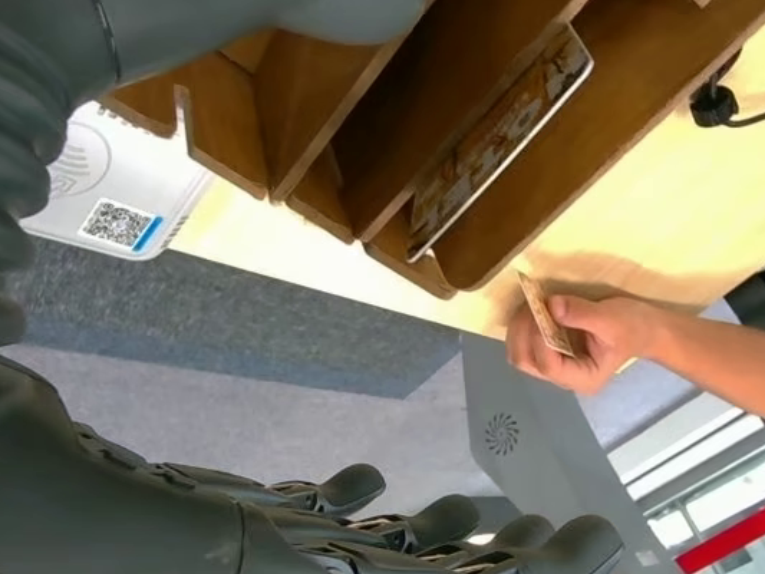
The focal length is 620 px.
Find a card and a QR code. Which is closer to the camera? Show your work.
Card: pixel (556, 335), depth ≈ 41.6 cm
QR code: pixel (115, 226), depth ≈ 23.1 cm
Depths: 23.1 < 41.6
Answer: QR code
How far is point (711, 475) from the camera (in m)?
3.227
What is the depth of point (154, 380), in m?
1.723
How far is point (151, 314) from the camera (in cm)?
148.2
